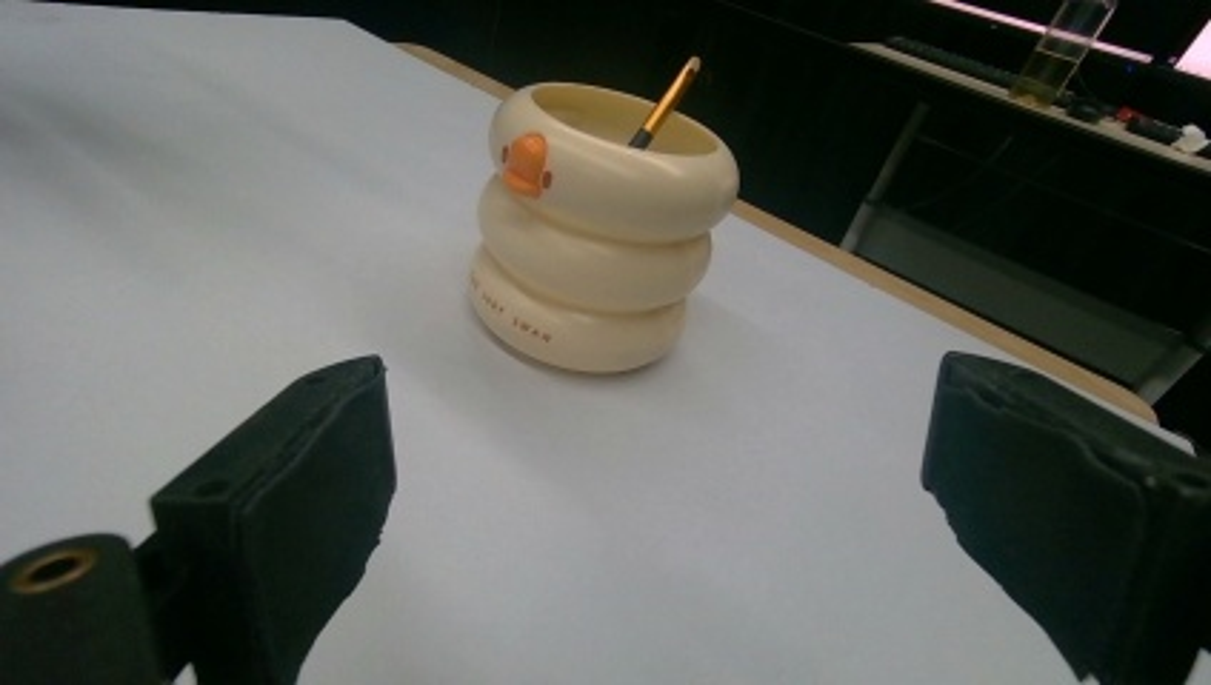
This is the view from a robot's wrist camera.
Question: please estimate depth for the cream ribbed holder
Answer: 22.1 centimeters.

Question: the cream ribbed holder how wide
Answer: 9.4 centimeters.

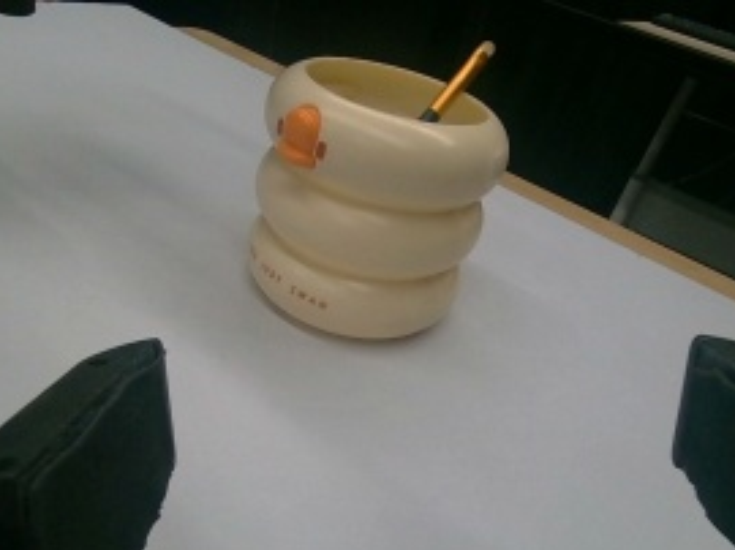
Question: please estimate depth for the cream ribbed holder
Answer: 21.5 centimeters.

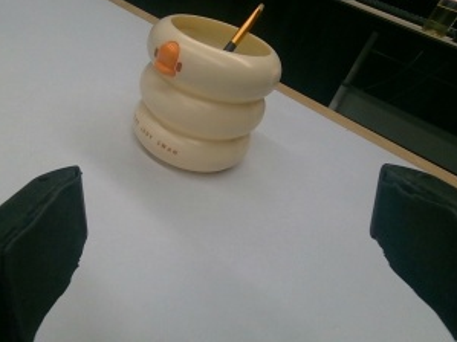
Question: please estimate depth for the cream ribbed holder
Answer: 21.9 centimeters.

